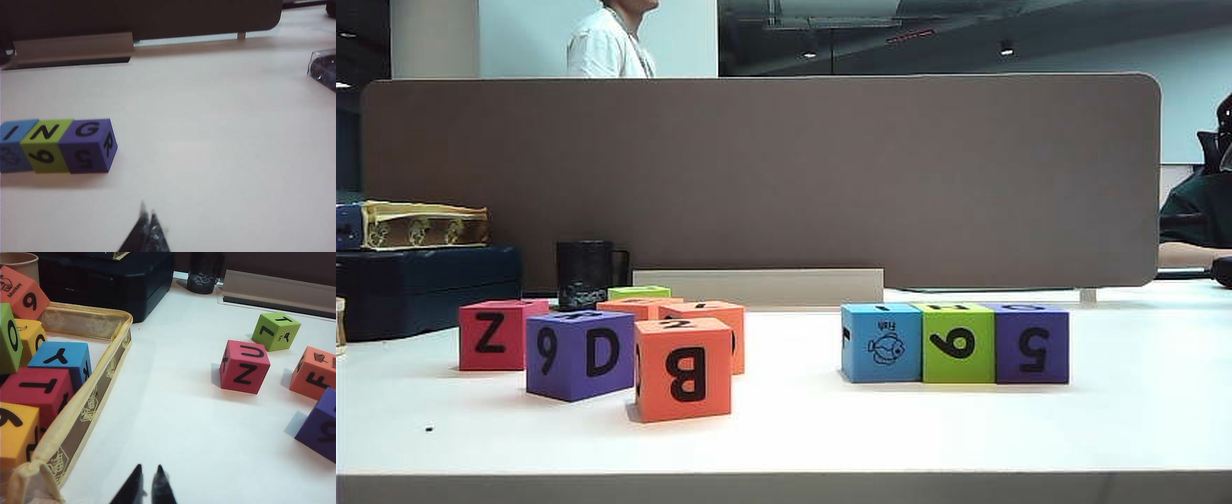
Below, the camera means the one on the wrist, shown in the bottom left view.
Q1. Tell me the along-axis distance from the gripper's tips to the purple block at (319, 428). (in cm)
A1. About 12.9 cm.

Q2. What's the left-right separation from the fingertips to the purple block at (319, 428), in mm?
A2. Right by 161 mm.

